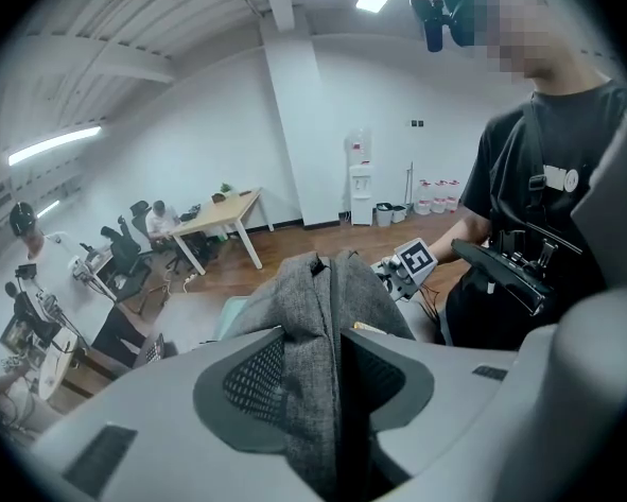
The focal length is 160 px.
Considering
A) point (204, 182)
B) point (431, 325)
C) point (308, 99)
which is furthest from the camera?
point (204, 182)

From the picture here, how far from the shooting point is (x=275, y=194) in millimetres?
2285

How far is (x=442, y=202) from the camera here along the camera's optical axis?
2.042 metres

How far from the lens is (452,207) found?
2102 mm

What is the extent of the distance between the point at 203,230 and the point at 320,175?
86.64 inches

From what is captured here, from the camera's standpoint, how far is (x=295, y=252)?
2.060 m

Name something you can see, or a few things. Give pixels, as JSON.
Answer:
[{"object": "grey bag fabric", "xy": [316, 295]}]

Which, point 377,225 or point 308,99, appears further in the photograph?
point 377,225

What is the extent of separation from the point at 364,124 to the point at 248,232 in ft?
7.916

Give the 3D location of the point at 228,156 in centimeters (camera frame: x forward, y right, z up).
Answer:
(189.2, -119.2, 132.5)

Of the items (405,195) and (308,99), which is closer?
(308,99)

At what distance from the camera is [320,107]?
4.800ft

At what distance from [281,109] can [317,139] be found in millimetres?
548

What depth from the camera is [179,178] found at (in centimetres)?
195.2

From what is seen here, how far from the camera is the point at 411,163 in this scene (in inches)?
77.28

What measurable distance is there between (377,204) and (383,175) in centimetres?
43.9

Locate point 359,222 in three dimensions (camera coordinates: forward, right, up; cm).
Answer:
(220.9, 64.8, 40.7)

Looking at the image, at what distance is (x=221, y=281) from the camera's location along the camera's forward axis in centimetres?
182.1
